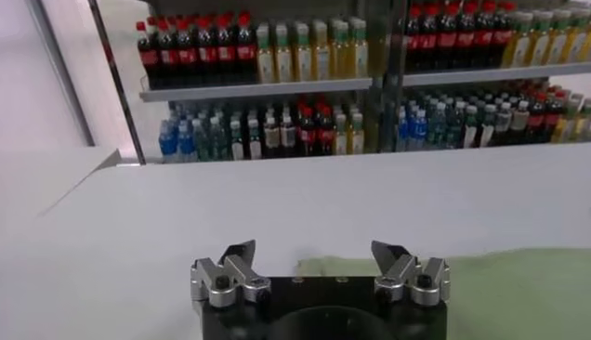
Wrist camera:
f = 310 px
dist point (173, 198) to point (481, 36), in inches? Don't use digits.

Fifty-one inches

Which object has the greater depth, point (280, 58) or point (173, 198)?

Point (280, 58)

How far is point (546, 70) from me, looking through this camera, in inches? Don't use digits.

Forty-seven inches

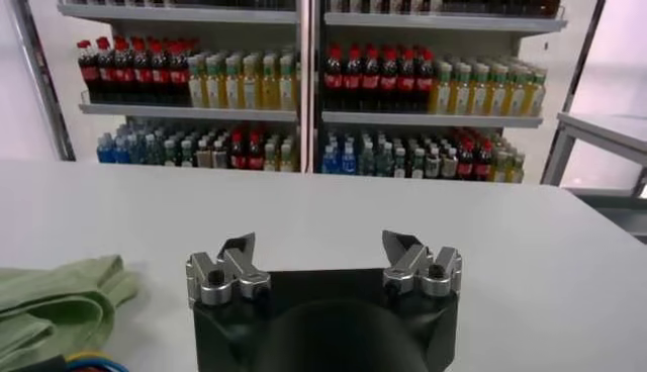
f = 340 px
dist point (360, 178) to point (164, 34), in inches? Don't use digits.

Fifty-seven inches

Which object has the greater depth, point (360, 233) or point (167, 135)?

Point (167, 135)

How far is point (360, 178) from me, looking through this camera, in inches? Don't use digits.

Twenty-three inches

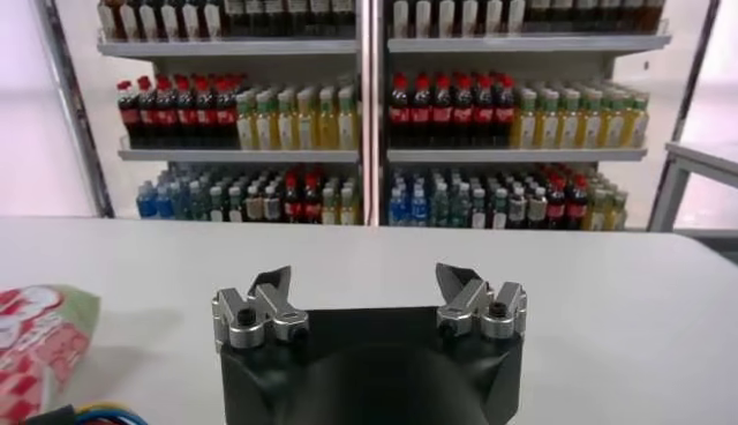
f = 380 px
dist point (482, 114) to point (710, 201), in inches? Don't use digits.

Sixty-three inches

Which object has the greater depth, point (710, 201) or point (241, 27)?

Point (710, 201)

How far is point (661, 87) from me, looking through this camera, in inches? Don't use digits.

Fifty-one inches

